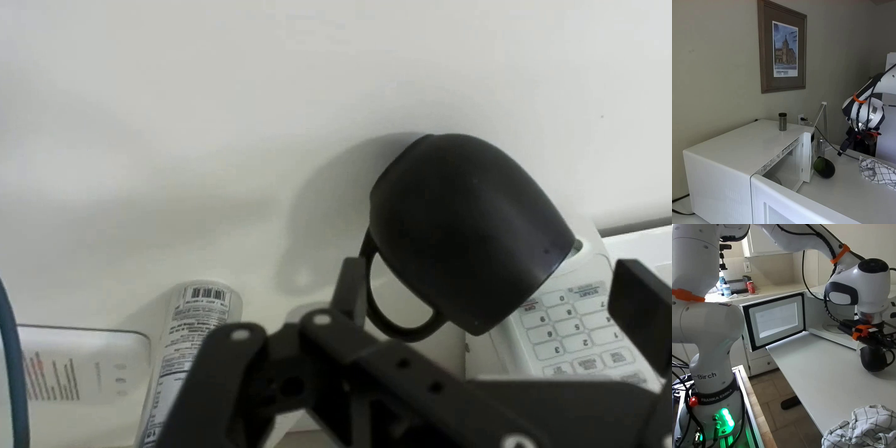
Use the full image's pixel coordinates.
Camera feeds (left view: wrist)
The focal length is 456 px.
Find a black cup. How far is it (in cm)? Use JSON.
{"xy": [463, 225], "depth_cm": 24.0}
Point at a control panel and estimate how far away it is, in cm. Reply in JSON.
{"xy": [576, 328], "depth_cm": 29.5}
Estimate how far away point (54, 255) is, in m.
0.33
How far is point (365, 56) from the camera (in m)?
0.26
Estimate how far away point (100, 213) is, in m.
0.31
